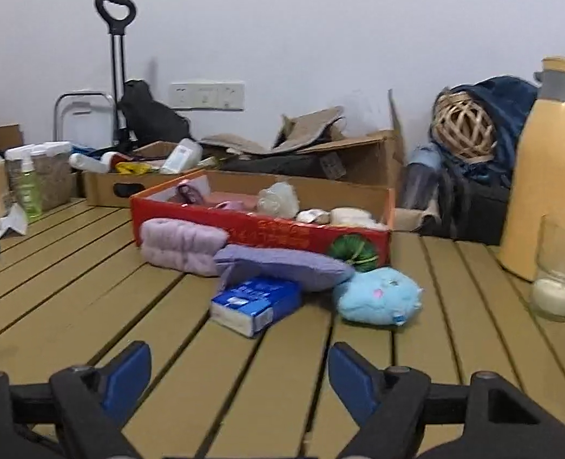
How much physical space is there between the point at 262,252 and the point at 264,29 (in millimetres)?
957

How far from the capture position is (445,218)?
2.079 ft

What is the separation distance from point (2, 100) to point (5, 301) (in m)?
1.478

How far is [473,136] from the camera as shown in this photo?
0.928 metres

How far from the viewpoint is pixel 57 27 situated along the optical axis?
122.0 cm

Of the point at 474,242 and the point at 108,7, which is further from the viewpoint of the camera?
the point at 108,7

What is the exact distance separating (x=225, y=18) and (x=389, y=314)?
3.621ft

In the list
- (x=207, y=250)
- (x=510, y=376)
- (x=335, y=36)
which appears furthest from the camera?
(x=335, y=36)

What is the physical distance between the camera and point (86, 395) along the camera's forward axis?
7.3 cm

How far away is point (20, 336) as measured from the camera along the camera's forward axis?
11.88 inches

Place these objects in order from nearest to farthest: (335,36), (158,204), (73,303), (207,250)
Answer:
(73,303), (207,250), (158,204), (335,36)

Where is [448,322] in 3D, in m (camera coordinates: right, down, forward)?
(0.171, 0.092, 0.379)

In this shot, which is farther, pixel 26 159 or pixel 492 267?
pixel 26 159

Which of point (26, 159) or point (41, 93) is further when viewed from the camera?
point (41, 93)

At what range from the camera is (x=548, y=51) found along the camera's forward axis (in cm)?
94.5

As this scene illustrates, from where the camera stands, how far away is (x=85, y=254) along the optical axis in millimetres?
493

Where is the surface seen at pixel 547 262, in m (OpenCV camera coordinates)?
(0.309, 0.032, 0.391)

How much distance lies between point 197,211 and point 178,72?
92.4cm

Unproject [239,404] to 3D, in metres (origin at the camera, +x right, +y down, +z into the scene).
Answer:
(-0.028, 0.121, 0.260)

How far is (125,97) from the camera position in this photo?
103.1 cm

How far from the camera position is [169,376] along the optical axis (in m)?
0.281

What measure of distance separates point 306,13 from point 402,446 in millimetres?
1227

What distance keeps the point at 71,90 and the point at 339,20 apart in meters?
0.976
